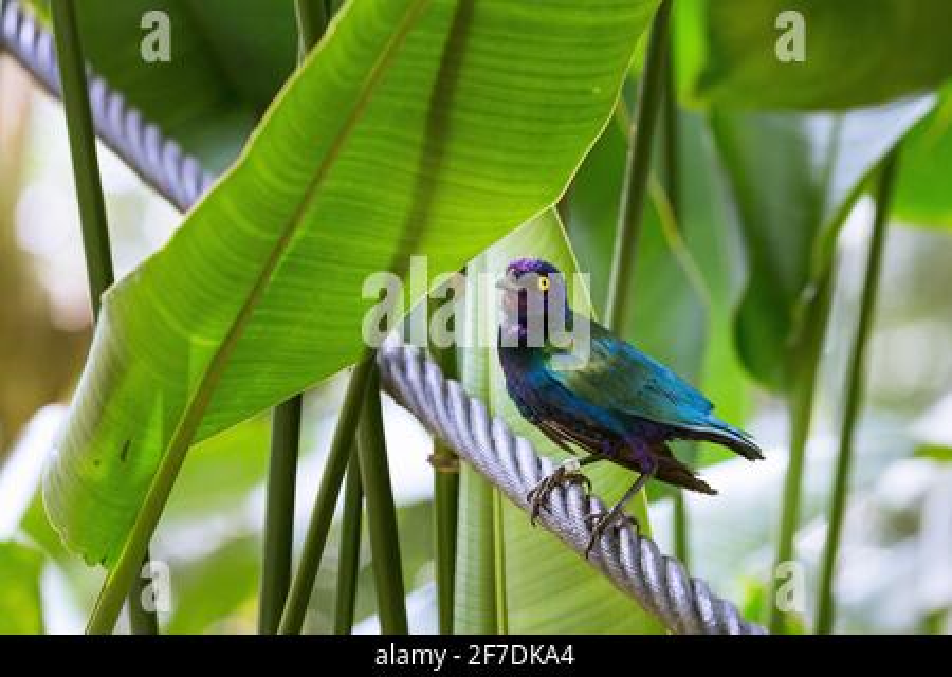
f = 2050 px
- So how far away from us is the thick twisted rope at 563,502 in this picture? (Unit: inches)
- Its depth is about 50.7 inches.
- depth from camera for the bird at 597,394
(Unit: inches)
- Close to 49.4 inches.
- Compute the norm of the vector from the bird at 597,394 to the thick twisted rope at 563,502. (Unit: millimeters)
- Around 78 millimeters.
